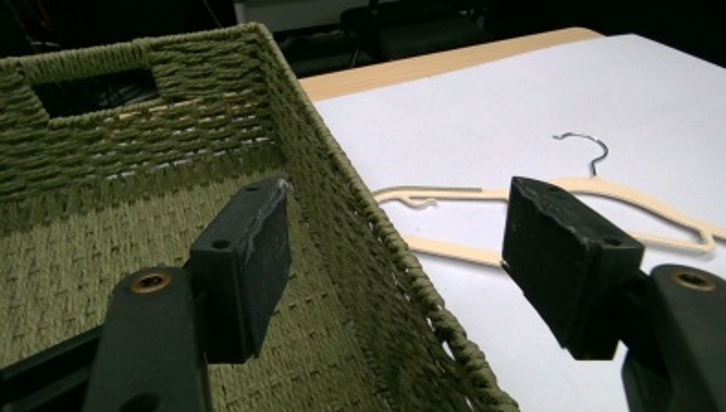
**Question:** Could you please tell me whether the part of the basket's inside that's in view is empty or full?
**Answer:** It looks empty

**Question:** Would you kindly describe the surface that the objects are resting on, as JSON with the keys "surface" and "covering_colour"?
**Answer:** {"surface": "table", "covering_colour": "white"}

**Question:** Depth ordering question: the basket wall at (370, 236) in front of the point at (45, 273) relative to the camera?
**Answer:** yes

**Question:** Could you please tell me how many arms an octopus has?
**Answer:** Eight arms

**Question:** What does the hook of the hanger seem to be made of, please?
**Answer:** The hook seems to be made of shiny, silvery metal.

